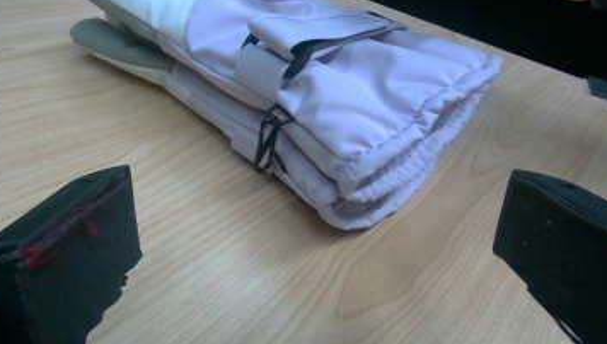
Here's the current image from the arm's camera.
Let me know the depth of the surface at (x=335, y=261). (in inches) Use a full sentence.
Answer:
The depth of the surface at (x=335, y=261) is 6.2in.
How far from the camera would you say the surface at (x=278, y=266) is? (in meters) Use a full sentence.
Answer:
The camera is separated from the surface at (x=278, y=266) by 0.149m.
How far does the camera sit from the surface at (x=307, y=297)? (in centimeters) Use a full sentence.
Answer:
The camera is separated from the surface at (x=307, y=297) by 14.1cm.
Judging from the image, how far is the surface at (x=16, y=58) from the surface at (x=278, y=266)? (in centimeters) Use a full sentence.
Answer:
Between the surface at (x=16, y=58) and the surface at (x=278, y=266), the distance is 23.7cm.
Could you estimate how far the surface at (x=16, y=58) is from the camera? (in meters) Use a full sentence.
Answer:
The z-distance from the camera to the surface at (x=16, y=58) is 0.239m.
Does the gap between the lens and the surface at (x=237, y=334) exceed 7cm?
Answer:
Yes.
